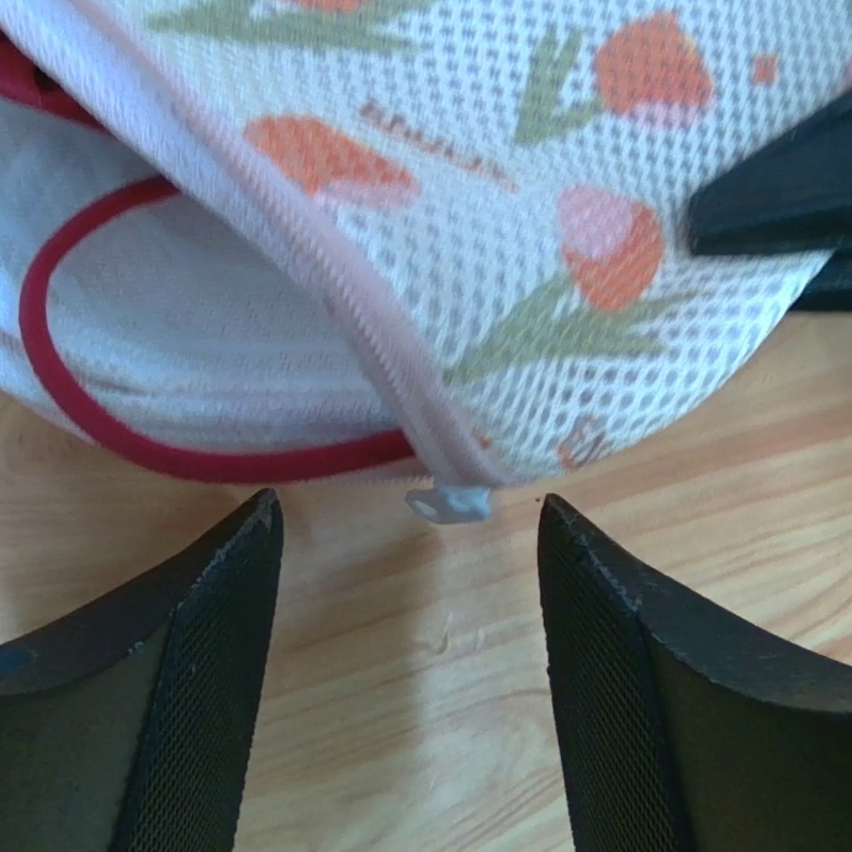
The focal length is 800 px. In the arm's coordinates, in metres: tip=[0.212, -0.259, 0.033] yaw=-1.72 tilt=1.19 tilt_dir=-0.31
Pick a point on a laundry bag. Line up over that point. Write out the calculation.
Laundry bag: at (259, 202)
Going straight down, the gripper lands at: (406, 518)
Error right in the picture ≈ -0.038 m
Error up in the picture ≈ 0.032 m
Picture right, in the arm's axes = (cos(yaw), sin(yaw)) = (cos(-1.72), sin(-1.72)) = (-0.149, -0.989)
Picture up, in the arm's axes = (-sin(yaw), cos(yaw)) = (0.989, -0.149)
Move = error right × picture right + error up × picture up = -0.038 × (-0.149, -0.989) + 0.032 × (0.989, -0.149) = (0.037, 0.033) m
New position = tip + move = (0.212, -0.259) + (0.037, 0.033) = (0.249, -0.226) m
Length of the move = √(0.037² + 0.033²) = 0.050 m
Lined up before the move (within 0.02 m)? 0.050 ≥ 0.02, so no
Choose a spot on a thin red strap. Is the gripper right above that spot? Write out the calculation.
Thin red strap: at (319, 461)
Going straight down, the gripper lands at: (406, 518)
Error right in the picture ≈ -0.018 m
Error up in the picture ≈ 0.008 m
Picture right, in the arm's axes = (cos(yaw), sin(yaw)) = (cos(-1.72), sin(-1.72)) = (-0.149, -0.989)
Picture up, in the arm's axes = (-sin(yaw), cos(yaw)) = (0.989, -0.149)
Move = error right × picture right + error up × picture up = -0.018 × (-0.149, -0.989) + 0.008 × (0.989, -0.149) = (0.011, 0.017) m
New position = tip + move = (0.212, -0.259) + (0.011, 0.017) = (0.223, -0.242) m
Length of the move = √(0.011² + 0.017²) = 0.02025 m
Lined up (within 0.02 m)? 0.02025 ≥ 0.02, so no
